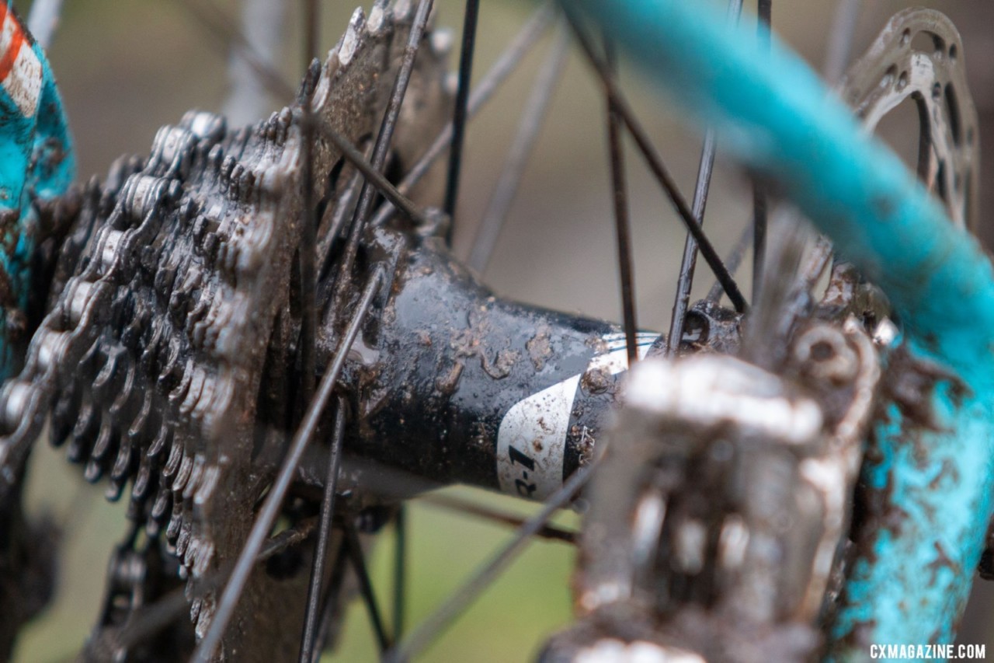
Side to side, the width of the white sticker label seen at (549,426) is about 1.2 centimeters.
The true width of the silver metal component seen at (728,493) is 3.7 centimeters.
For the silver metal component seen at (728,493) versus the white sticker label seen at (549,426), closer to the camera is the silver metal component.
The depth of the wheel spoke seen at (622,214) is 26.8 centimeters.
